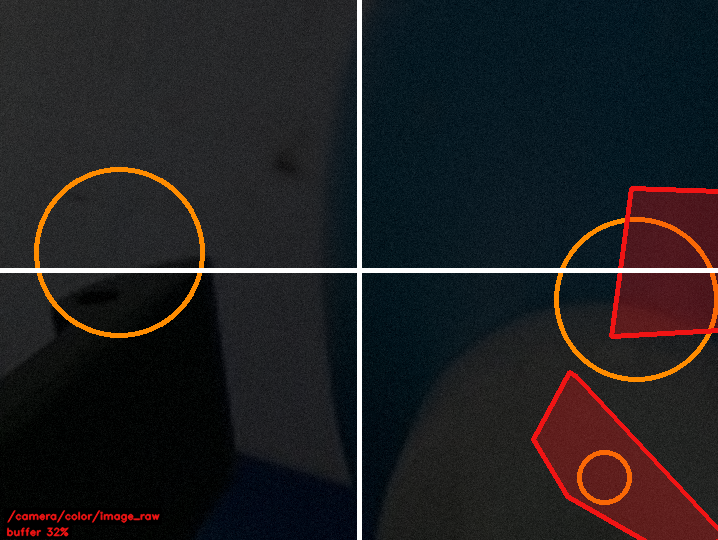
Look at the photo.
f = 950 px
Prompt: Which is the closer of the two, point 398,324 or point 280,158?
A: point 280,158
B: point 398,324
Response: B

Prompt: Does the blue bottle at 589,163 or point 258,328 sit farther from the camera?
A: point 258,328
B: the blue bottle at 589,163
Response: A

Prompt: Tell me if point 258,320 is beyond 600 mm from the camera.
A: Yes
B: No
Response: B

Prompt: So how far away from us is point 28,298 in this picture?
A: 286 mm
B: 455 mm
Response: A

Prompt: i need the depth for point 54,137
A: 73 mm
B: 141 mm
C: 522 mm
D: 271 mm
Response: D

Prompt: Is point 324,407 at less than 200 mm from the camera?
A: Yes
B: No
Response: B

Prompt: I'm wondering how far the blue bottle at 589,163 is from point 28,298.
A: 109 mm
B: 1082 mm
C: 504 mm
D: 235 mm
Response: D

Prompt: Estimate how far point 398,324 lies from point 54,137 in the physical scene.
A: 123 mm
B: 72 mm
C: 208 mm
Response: C

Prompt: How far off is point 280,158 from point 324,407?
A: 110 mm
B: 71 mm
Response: B

